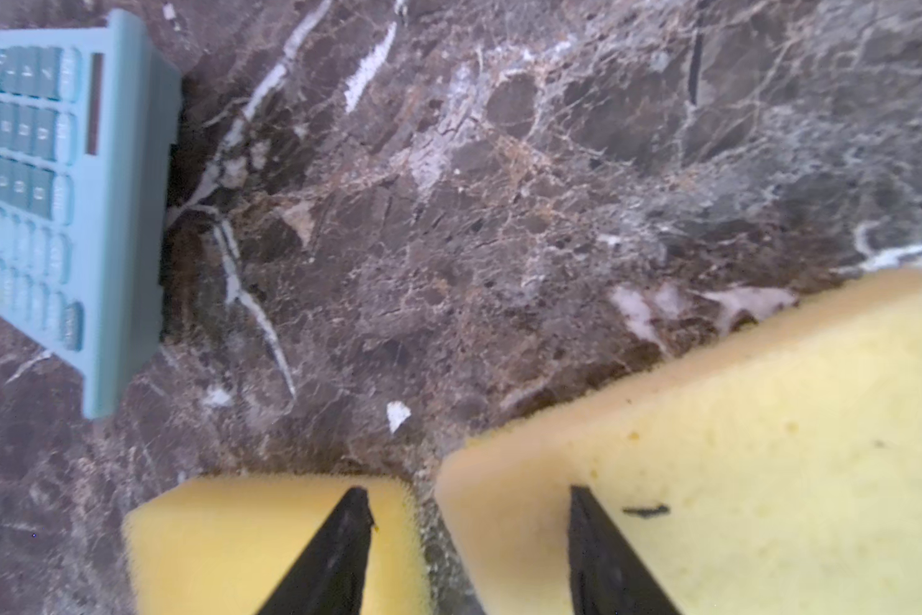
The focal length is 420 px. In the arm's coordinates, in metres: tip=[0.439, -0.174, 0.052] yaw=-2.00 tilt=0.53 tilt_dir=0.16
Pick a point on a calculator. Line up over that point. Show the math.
Calculator: at (80, 89)
Where the gripper would land: (478, 489)
Gap right in the picture ≈ -0.154 m
Gap up in the picture ≈ 0.112 m
Picture right, in the arm's axes = (cos(yaw), sin(yaw)) = (cos(-2.00), sin(-2.00)) = (-0.416, -0.909)
Picture up, in the arm's axes = (-sin(yaw), cos(yaw)) = (0.909, -0.416)
Move = gap right × picture right + gap up × picture up = -0.154 × (-0.416, -0.909) + 0.112 × (0.909, -0.416) = (0.166, 0.093) m
Target = tip + move = (0.439, -0.174) + (0.166, 0.093) = (0.605, -0.081) m
Length of the move = √(0.166² + 0.093²) = 0.190 m
Lined up before moving (within 0.02 m)? 0.190 ≥ 0.02, so no
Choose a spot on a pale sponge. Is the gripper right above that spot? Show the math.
Pale sponge: at (217, 540)
Where the gripper would land: (478, 489)
Gap right in the picture ≈ -0.092 m
Gap up in the picture ≈ -0.034 m
Picture right, in the arm's axes = (cos(yaw), sin(yaw)) = (cos(-2.00), sin(-2.00)) = (-0.416, -0.909)
Picture up, in the arm's axes = (-sin(yaw), cos(yaw)) = (0.909, -0.416)
Move = gap right × picture right + gap up × picture up = -0.092 × (-0.416, -0.909) + (-0.034) × (0.909, -0.416) = (0.007, 0.098) m
Target = tip + move = (0.439, -0.174) + (0.007, 0.098) = (0.446, -0.076) m
Length of the move = √(0.007² + 0.098²) = 0.098 m
Lined up (within 0.02 m)? 0.098 ≥ 0.02, so no
